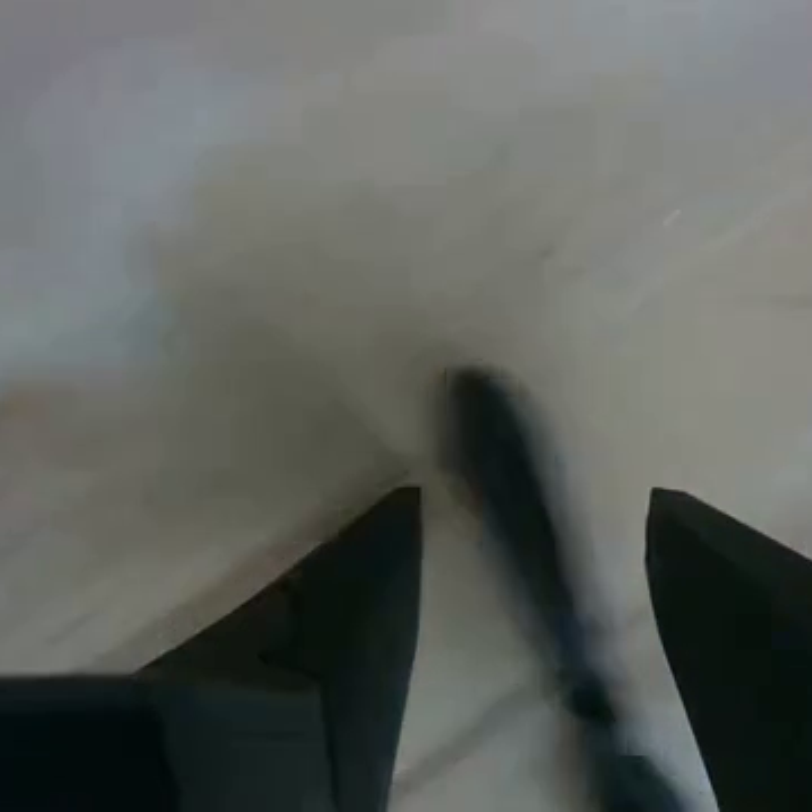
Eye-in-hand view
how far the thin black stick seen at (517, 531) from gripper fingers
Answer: 0.7 centimeters
